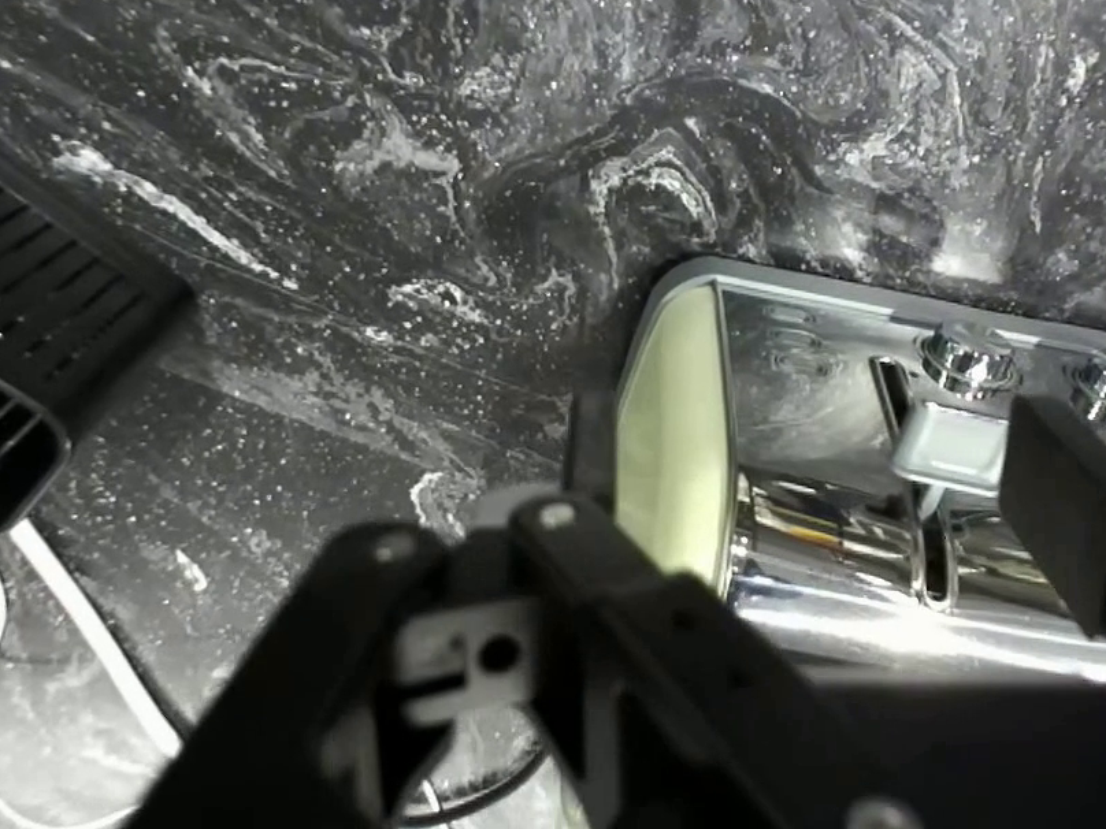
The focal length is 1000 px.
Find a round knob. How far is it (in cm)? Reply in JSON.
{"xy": [967, 352], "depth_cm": 34.5}
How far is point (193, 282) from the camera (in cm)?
40.5
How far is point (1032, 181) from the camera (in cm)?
38.1
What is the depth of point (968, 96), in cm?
36.7
